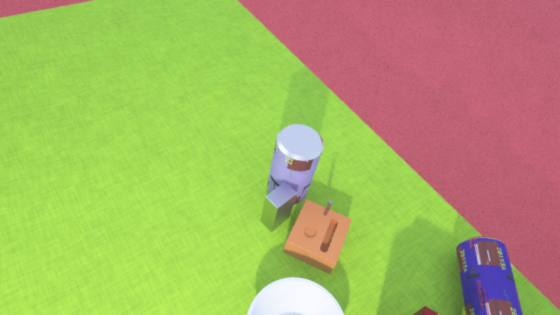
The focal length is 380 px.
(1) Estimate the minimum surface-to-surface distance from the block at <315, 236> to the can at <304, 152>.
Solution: 1.3 cm
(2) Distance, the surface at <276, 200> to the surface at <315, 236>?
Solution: 7.6 cm
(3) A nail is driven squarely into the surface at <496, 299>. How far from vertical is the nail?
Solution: 23°
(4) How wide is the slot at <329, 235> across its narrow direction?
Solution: 1.1 cm
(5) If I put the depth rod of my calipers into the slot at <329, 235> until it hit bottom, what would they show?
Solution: 1.1 cm
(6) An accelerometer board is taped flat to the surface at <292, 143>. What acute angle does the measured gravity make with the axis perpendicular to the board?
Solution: 0°
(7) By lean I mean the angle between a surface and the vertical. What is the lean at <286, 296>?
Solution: 36°
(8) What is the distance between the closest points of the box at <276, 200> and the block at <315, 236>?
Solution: 1.3 cm
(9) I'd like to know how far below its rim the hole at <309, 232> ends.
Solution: 0.4 cm
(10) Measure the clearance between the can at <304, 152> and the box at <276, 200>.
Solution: 0.5 cm
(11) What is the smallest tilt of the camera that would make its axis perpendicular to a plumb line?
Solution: 51°
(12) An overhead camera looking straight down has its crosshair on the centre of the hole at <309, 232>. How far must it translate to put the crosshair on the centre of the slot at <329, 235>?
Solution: 2.8 cm
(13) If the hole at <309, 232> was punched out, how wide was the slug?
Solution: 1.8 cm
